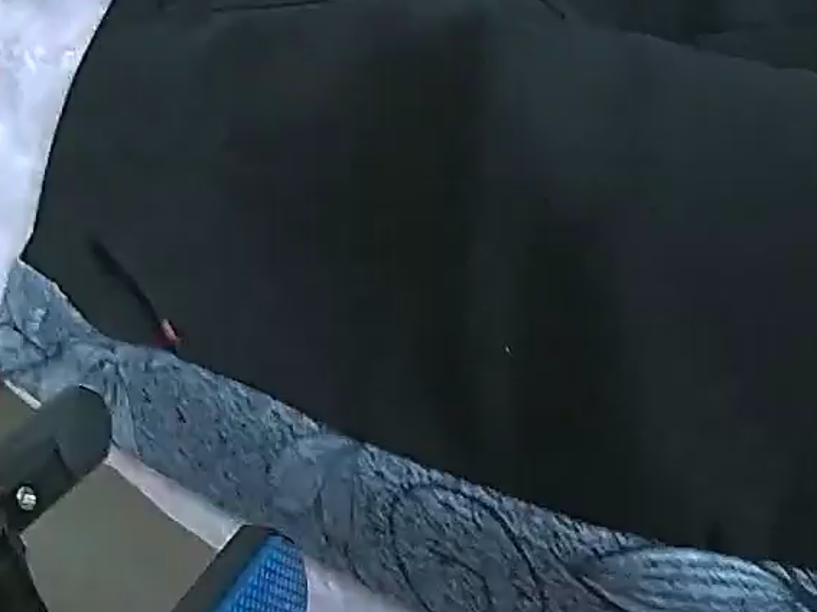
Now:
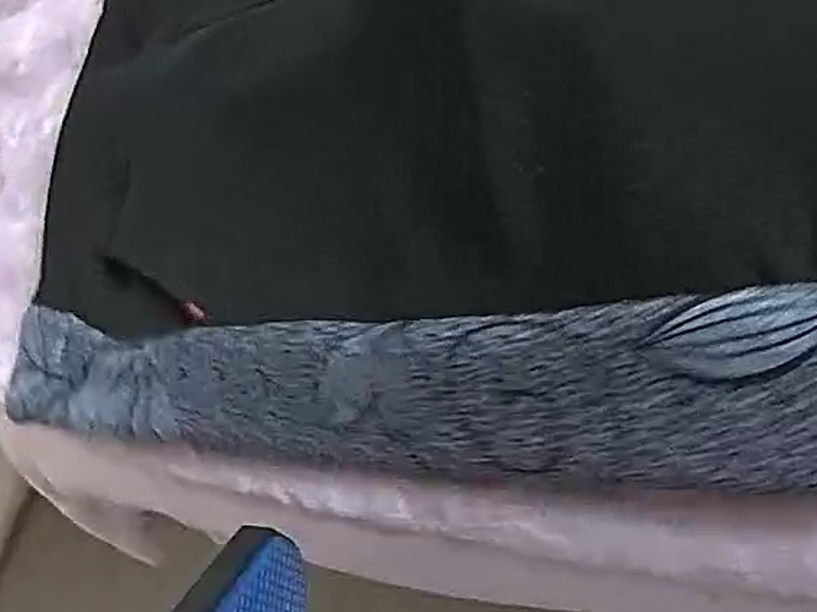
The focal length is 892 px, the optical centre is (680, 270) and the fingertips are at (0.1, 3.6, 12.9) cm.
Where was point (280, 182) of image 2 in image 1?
[259, 236]
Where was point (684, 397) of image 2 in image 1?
out of view
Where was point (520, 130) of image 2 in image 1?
[505, 288]
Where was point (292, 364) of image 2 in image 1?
[247, 439]
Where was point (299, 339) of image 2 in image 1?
[257, 418]
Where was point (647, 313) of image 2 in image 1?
[589, 541]
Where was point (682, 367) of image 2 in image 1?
[614, 600]
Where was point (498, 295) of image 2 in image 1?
[453, 456]
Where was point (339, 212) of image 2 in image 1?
[311, 296]
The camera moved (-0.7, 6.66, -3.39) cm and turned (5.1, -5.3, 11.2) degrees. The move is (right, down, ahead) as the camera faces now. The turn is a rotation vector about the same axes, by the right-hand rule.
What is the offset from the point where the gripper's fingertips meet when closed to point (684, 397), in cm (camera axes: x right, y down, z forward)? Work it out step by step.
In image 1: out of view, so can't triangulate
Depth by eye: about 21.5 cm
Right of the camera = (x - centre x) * depth / focal length = (684 - 680) * 21.5 / 892 = 0.1 cm
Down from the camera = (y - centre y) * depth / focal length = (397 - 270) * 21.5 / 892 = 3.1 cm
Offset = (right, down, depth) - fingertips = (0.1, 3.1, 21.5) - (0.1, 3.6, 12.9) = (0.0, -0.5, 8.6) cm
If I closed now, would that point be between the fingertips? no
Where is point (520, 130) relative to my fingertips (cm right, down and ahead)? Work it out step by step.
In image 1: (505, 288)
Lens distortion: small
Without the rotation = (505, 288) rotated by (-5.1, 5.3, -11.2) degrees = (602, 392)
Disparity in y = 392 - 130 = 262 px
Pixels from centre = 392 - 270 = 122 px
Depth = (focal length * move down - pixels from centre * move ahead) / disparity = (892 * 6.66 - 122 * (-3.39)) / 262 = (5940.72 - (-413.58)) / 262 = 6354.3 / 262 = 24.3 cm
Right of the camera = (x - centre x) * depth / focal length = (520 - 680) * 24.3 / 892 = -4.4 cm
Down from the camera = (y - centre y) * depth / focal length = (130 - 270) * 24.3 / 892 = -3.8 cm
Offset = (right, down, depth) - fingertips = (-4.4, -3.8, 24.3) - (0.1, 3.6, 12.9) = (-4.5, -7.4, 11.4) cm
If I closed now, would that point be between the fingertips? no
